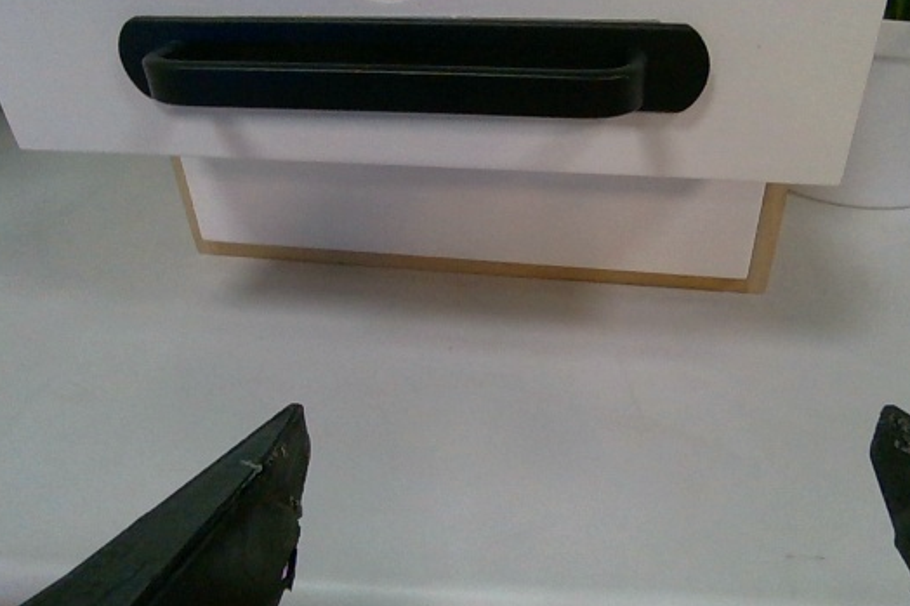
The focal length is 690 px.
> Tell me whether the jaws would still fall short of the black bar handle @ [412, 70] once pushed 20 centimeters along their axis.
nope
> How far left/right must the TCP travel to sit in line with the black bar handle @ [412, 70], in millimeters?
43 millimeters to the left
